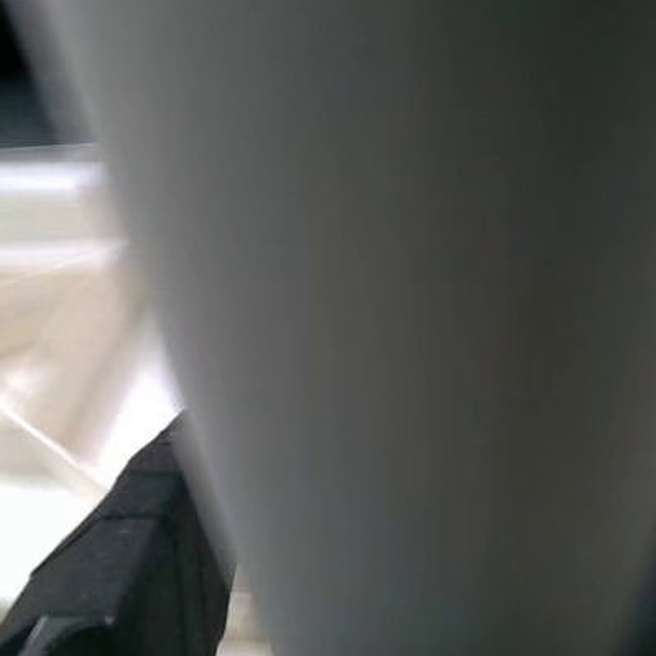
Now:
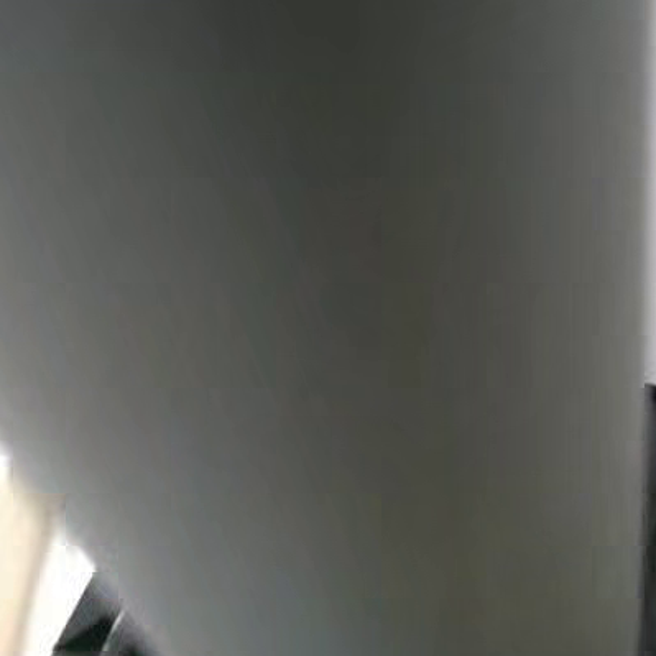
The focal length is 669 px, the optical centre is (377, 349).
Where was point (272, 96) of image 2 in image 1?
out of view
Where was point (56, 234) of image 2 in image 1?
out of view
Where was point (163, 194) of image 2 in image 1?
out of view
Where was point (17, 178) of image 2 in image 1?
out of view
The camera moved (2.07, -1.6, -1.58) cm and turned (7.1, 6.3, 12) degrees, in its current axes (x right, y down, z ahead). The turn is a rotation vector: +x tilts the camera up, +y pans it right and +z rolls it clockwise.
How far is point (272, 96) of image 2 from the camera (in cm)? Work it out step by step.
In image 1: out of view, so can't triangulate
Depth by eye ≈ 4.1 cm
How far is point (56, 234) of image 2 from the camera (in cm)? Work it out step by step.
In image 1: out of view, so can't triangulate
Depth by eye ≈ 4.5 cm
